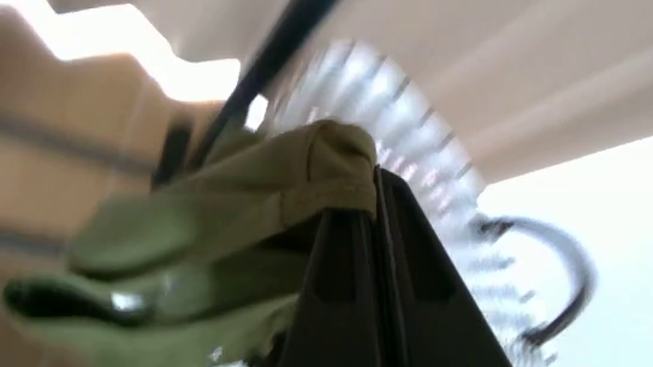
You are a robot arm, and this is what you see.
Question: distance camera the spot at (615,66)
(Unit: meters) Round it. Digits only.
Answer: 0.58

Question: In the actual world, the spot at (54,55) is how far from the spot at (122,51), in meters? Round it. Digits only.
Answer: 0.10

Question: Guess how far the spot at (73,66) is from the lens. (Unit: meters) Round it. Digits only.
Answer: 0.65

Question: Which of these is closer to the viewer: the spot at (16,87) or the spot at (122,51)?
Answer: spot at (16,87)

Question: What's the straight distance from the spot at (615,66) over to the spot at (16,87), in meters? Round it. Digits only.
Answer: 0.90

